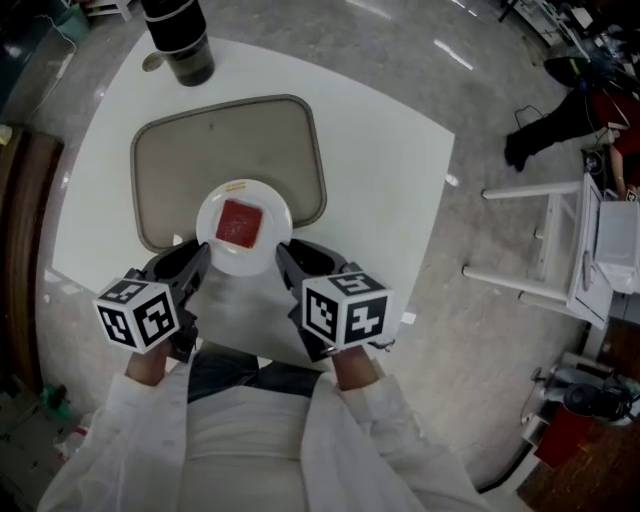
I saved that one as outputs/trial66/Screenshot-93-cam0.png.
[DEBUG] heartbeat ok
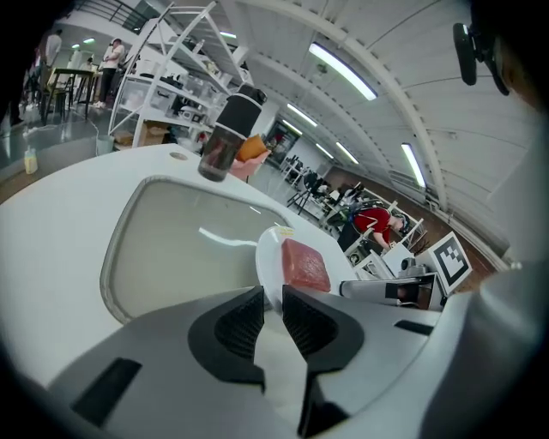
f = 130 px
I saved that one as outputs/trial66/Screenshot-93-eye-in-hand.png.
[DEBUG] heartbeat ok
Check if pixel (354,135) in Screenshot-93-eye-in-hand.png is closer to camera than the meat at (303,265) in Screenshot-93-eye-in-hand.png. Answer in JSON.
{"answer": false}
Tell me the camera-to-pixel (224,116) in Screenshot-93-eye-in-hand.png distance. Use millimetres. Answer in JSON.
{"answer_mm": 242}
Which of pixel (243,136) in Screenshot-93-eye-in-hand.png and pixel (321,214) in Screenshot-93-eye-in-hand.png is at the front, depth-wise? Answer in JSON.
{"answer": "pixel (243,136) in Screenshot-93-eye-in-hand.png"}
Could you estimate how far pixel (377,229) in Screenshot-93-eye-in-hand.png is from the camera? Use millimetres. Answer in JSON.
{"answer_mm": 1350}
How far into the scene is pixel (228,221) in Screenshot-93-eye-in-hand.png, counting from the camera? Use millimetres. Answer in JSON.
{"answer_mm": 244}
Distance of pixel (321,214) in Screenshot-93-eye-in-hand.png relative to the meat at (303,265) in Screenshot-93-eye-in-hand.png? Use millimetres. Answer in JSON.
{"answer_mm": 4084}
